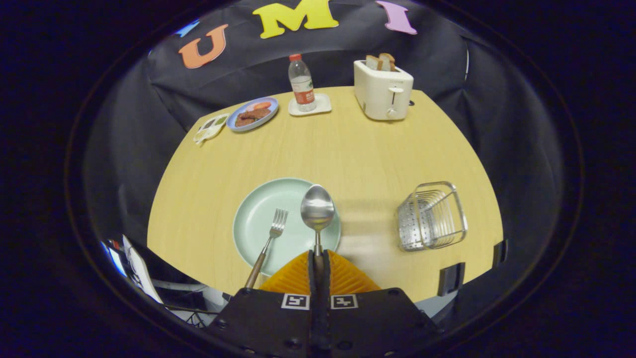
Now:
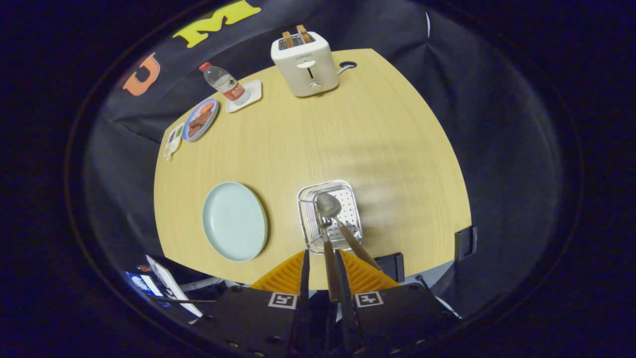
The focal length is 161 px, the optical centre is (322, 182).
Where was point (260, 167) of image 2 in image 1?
[331, 173]
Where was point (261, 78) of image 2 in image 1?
[328, 93]
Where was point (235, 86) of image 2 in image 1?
[311, 90]
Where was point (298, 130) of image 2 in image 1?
[374, 147]
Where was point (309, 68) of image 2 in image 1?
[394, 94]
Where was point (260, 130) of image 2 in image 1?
[332, 139]
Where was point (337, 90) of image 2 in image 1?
[404, 122]
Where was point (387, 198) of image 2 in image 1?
[449, 218]
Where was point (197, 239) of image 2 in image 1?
[207, 242]
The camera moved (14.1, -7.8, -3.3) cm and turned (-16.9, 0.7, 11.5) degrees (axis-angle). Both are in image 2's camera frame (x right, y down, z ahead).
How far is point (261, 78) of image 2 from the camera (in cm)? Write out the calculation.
In image 1: (328, 93)
Lens distortion: too large to triangulate
Estimated depth ≈ 42.1 cm
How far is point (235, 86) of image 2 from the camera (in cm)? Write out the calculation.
In image 1: (311, 90)
Lens distortion: too large to triangulate
Estimated depth ≈ 32.6 cm
